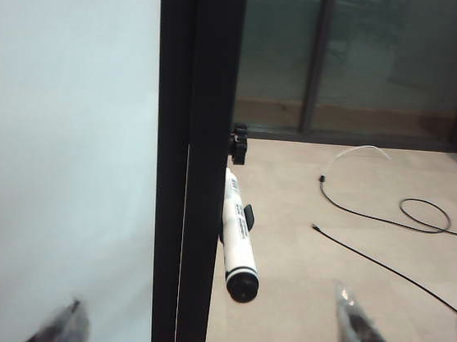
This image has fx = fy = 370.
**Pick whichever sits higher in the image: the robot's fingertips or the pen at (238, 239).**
the pen at (238, 239)

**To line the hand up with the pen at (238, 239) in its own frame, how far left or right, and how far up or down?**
right: 0.003 m, down: 0.058 m

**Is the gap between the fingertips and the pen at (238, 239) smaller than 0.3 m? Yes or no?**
yes

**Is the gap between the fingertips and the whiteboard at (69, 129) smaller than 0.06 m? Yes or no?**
no

